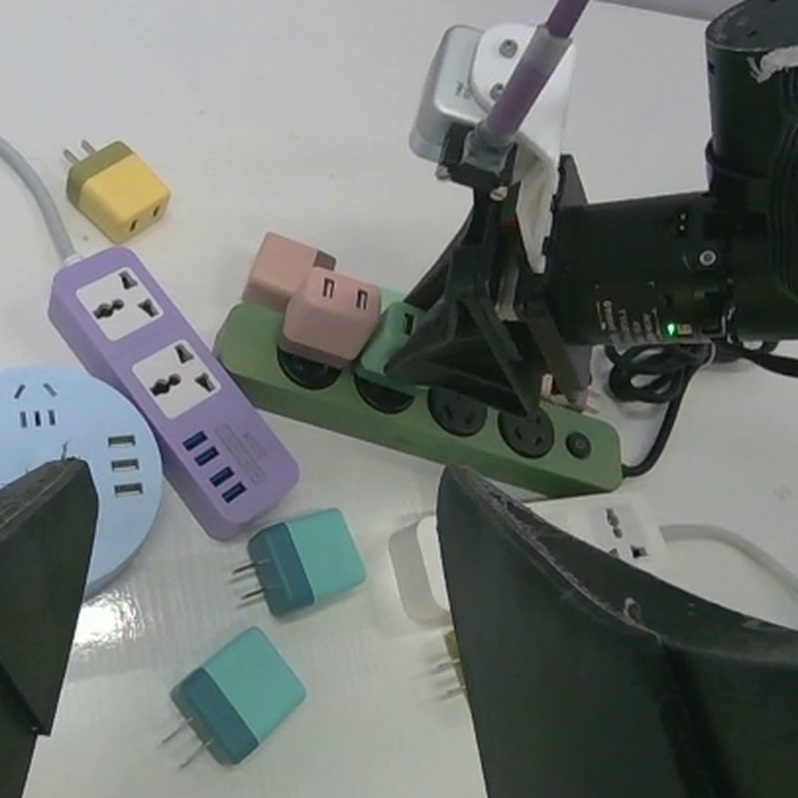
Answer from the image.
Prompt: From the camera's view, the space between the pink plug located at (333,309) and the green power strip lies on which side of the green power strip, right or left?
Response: left

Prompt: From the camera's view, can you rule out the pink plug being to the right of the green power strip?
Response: yes

